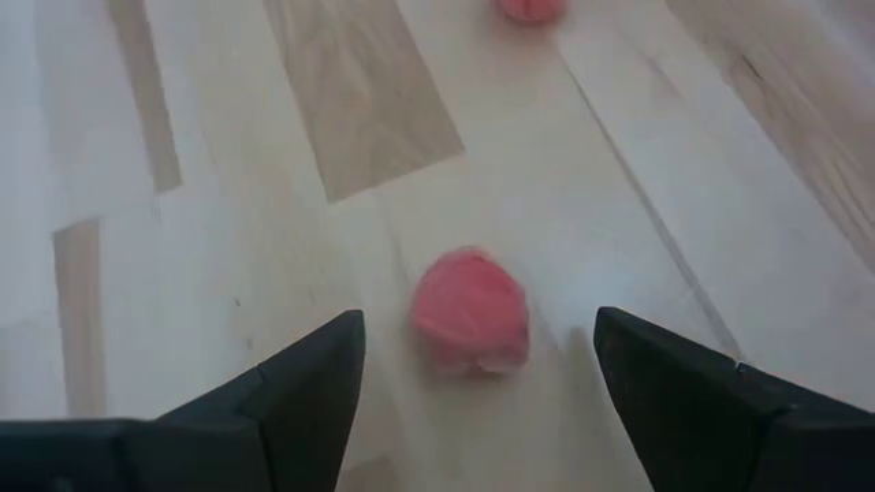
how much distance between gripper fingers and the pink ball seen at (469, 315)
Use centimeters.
0.6
